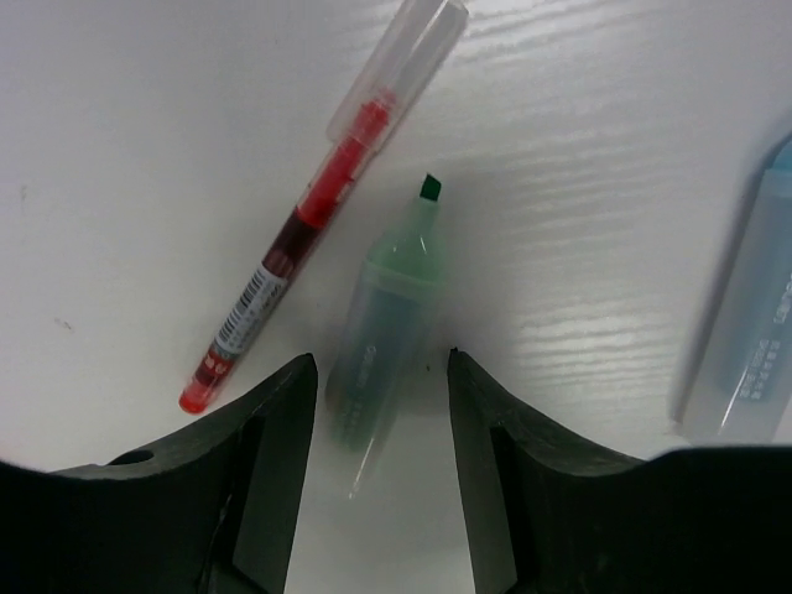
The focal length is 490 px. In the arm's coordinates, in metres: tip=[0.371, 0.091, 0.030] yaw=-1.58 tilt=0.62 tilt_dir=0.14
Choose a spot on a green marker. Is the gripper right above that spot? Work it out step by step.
Green marker: pixel (386, 316)
Going straight down, the gripper lands at: (381, 363)
Gap right in the picture: about 0.003 m
Gap up in the picture: about 0.016 m
Picture right, in the arm's axes = (cos(yaw), sin(yaw)) = (cos(-1.58), sin(-1.58)) = (-0.009, -1.000)
Picture up, in the arm's axes = (-sin(yaw), cos(yaw)) = (1.000, -0.009)
Move = gap right * picture right + gap up * picture up = 0.003 * (-0.009, -1.000) + 0.016 * (1.000, -0.009) = (0.016, -0.003) m
New position = tip + move = (0.371, 0.091) + (0.016, -0.003) = (0.387, 0.088) m
Length of the move = sqrt(0.016^2 + (-0.003)^2) = 0.016 m
Lined up (within 0.02 m)? 0.016 < 0.02, so yes
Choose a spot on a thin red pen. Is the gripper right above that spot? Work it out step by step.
Thin red pen: pixel (316, 210)
Going straight down, the gripper lands at: (381, 363)
Gap right in the picture: about -0.015 m
Gap up in the picture: about 0.047 m
Picture right, in the arm's axes = (cos(yaw), sin(yaw)) = (cos(-1.58), sin(-1.58)) = (-0.009, -1.000)
Picture up, in the arm's axes = (-sin(yaw), cos(yaw)) = (1.000, -0.009)
Move = gap right * picture right + gap up * picture up = -0.015 * (-0.009, -1.000) + 0.047 * (1.000, -0.009) = (0.047, 0.015) m
New position = tip + move = (0.371, 0.091) + (0.047, 0.015) = (0.418, 0.106) m
Length of the move = sqrt(0.047^2 + 0.015^2) = 0.049 m
Lined up (within 0.02 m)? 0.049 >= 0.02, so no
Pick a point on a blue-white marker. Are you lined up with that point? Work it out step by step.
Blue-white marker: pixel (750, 335)
Going straight down, the gripper lands at: (381, 363)
Gap right in the picture: about 0.101 m
Gap up in the picture: about 0.014 m
Picture right, in the arm's axes = (cos(yaw), sin(yaw)) = (cos(-1.58), sin(-1.58)) = (-0.009, -1.000)
Picture up, in the arm's axes = (-sin(yaw), cos(yaw)) = (1.000, -0.009)
Move = gap right * picture right + gap up * picture up = 0.101 * (-0.009, -1.000) + 0.014 * (1.000, -0.009) = (0.013, -0.101) m
New position = tip + move = (0.371, 0.091) + (0.013, -0.101) = (0.384, -0.010) m
Length of the move = sqrt(0.013^2 + (-0.101)^2) = 0.102 m
Lined up (within 0.02 m)? 0.102 >= 0.02, so no
